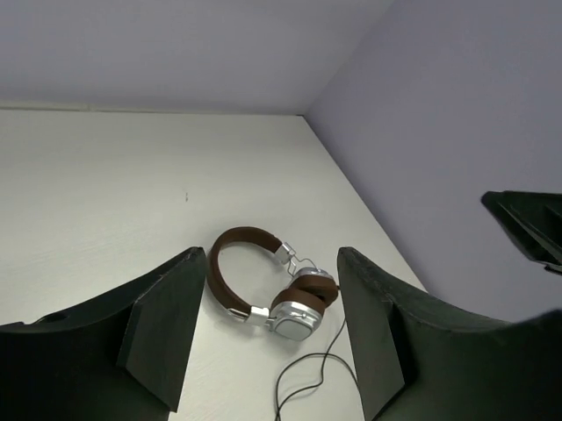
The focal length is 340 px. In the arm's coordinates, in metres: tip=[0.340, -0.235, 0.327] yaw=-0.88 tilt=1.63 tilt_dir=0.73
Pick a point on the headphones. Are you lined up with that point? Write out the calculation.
Headphones: at (268, 285)
Going straight down, the gripper lands at: (116, 411)
Error right in the picture ≈ 0.169 m
Error up in the picture ≈ 0.200 m
Picture right, in the arm's axes = (cos(yaw), sin(yaw)) = (cos(-0.88), sin(-0.88)) = (0.637, -0.771)
Picture up, in the arm's axes = (-sin(yaw), cos(yaw)) = (0.771, 0.637)
Move = error right · picture right + error up · picture up = 0.169 · (0.637, -0.771) + 0.200 · (0.771, 0.637) = (0.262, -0.003) m
Goal = tip + move = (0.340, -0.235) + (0.262, -0.003) = (0.602, -0.238) m
Length of the move = √(0.262² + (-0.003)²) = 0.262 m
Lined up (within 0.02 m)? 0.262 ≥ 0.02, so no
